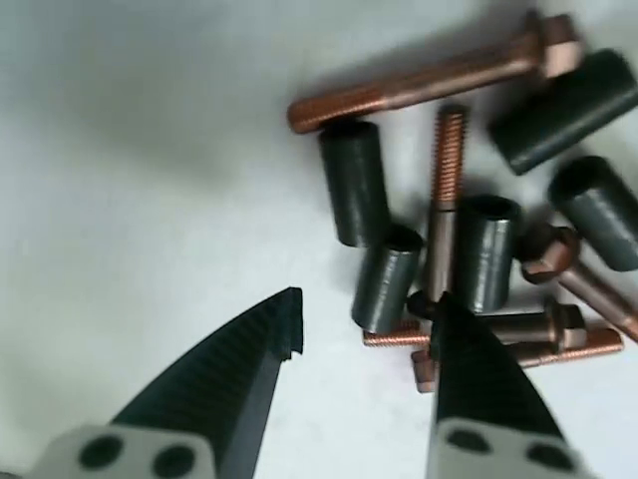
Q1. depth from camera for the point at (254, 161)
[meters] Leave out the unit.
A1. 0.142

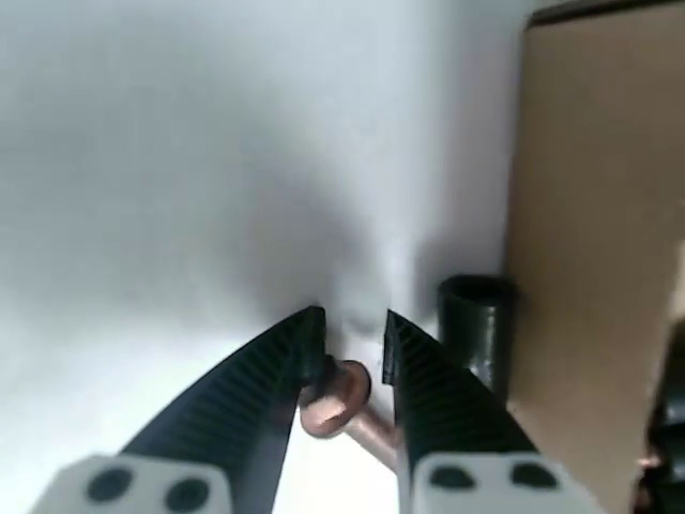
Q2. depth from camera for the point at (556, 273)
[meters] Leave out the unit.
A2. 0.129

